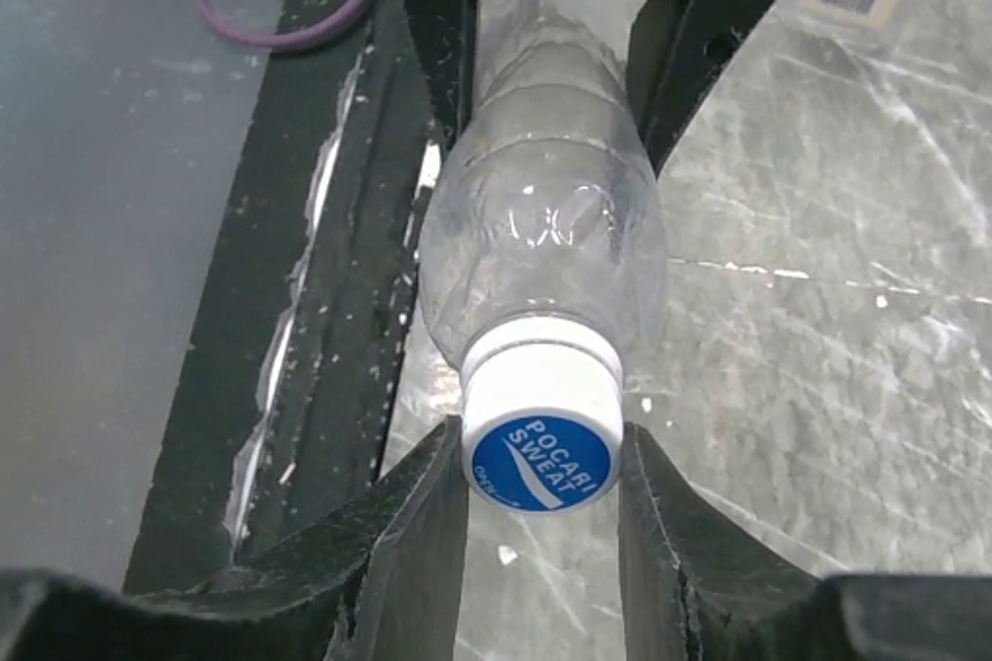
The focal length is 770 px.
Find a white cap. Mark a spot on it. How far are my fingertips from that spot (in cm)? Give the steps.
Where the fingertips would meet: at (541, 446), depth: about 14.9 cm
White cap: at (543, 376), depth: about 13.2 cm
Ahead = object depth - fingertip depth = 13.2 - 14.9 = -1.7 cm
Right of the fingertips: about 0.1 cm
Down from the fingertips: about -1.4 cm
Distance = sqrt(ahead^2 + right^2 + down^2) = sqrt((-1.7)^2 + 0.1^2 + (-1.4)^2) = 2.2 cm
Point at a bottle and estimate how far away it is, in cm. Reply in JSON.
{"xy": [543, 243], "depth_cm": 15.4}
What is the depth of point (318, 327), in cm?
42.0
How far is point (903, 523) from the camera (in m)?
0.39
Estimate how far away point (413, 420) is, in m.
0.41
